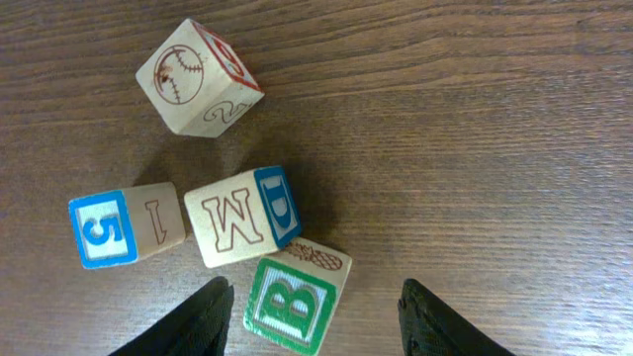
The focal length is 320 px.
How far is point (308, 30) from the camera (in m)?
0.135
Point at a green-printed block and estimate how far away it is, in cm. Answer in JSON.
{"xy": [293, 297], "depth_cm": 11.2}
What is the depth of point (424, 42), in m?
0.124
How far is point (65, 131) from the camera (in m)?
0.173
